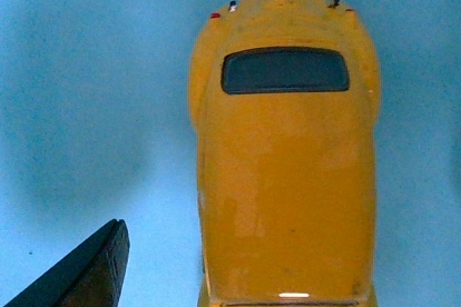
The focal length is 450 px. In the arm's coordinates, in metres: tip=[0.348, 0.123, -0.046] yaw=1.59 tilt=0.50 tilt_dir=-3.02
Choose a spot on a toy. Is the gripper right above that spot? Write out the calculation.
Toy: at (284, 189)
Spot straight below the gripper: (297, 223)
Gap right in the image ≈ -0.003 m
Gap up in the image ≈ 0.011 m
Image right, in the arm's axes = (cos(yaw), sin(yaw)) = (cos(1.59), sin(1.59)) = (-0.019, 1.000)
Image up, in the arm's axes = (-sin(yaw), cos(yaw)) = (-1.000, -0.019)
Move = gap right × image right + gap up × image up = -0.003 × (-0.019, 1.000) + 0.011 × (-1.000, -0.019) = (-0.011, -0.003) m
Target = tip + move = (0.348, 0.123) + (-0.011, -0.003) = (0.337, 0.120) m
Length of the move = √((-0.011)² + (-0.003)²) = 0.011 m
Lined up (within 0.02 m)? 0.011 < 0.02, so yes
